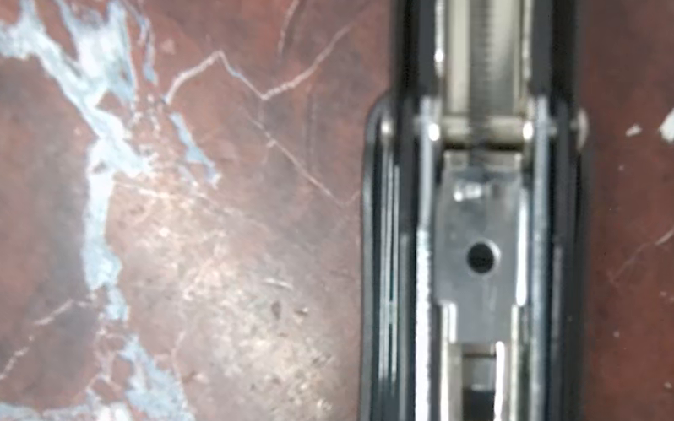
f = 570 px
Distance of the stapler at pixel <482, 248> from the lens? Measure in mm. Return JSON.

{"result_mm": 71}

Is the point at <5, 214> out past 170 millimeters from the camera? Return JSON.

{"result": false}

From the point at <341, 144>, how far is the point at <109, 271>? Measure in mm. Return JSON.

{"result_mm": 46}

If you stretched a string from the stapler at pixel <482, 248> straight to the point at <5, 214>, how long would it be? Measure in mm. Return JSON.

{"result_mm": 87}

